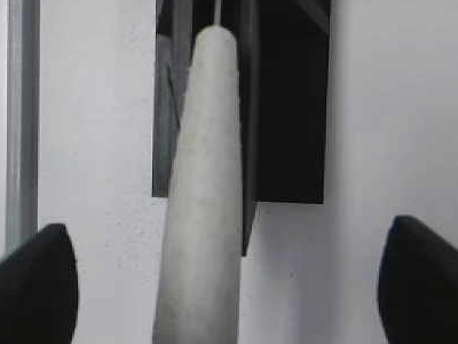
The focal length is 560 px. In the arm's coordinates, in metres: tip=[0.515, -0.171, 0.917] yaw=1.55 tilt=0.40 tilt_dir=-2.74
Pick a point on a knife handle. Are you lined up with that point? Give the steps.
Knife handle: at (202, 237)
Going straight down, the gripper lands at: (230, 267)
Offset right in the image ≈ -0.006 m
Offset up in the image ≈ 0.007 m
Image right, in the arm's axes = (cos(yaw), sin(yaw)) = (cos(1.55), sin(1.55)) = (0.021, 1.000)
Image up, in the arm's axes = (-sin(yaw), cos(yaw)) = (-1.000, 0.021)
Move = offset right × image right + offset up × image up = -0.006 × (0.021, 1.000) + 0.007 × (-1.000, 0.021) = (-0.007, -0.006) m
New position = tip + move = (0.515, -0.171) + (-0.007, -0.006) = (0.508, -0.177) m
Length of the move = √((-0.007)² + (-0.006)²) = 0.009 m
Lined up (within 0.02 m)? 0.009 < 0.02, so yes
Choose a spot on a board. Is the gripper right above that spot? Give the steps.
Board: at (23, 124)
Going straight down, the gripper lands at: (230, 267)
Offset right in the image ≈ -0.116 m
Offset up in the image ≈ 0.029 m
Image right, in the arm's axes = (cos(yaw), sin(yaw)) = (cos(1.55), sin(1.55)) = (0.021, 1.000)
Image up, in the arm's axes = (-sin(yaw), cos(yaw)) = (-1.000, 0.021)
Move = offset right × image right + offset up × image up = -0.116 × (0.021, 1.000) + 0.029 × (-1.000, 0.021) = (-0.031, -0.115) m
New position = tip + move = (0.515, -0.171) + (-0.031, -0.115) = (0.484, -0.286) m
Length of the move = √((-0.031)² + (-0.115)²) = 0.119 m
Lined up (within 0.02 m)? 0.119 ≥ 0.02, so no
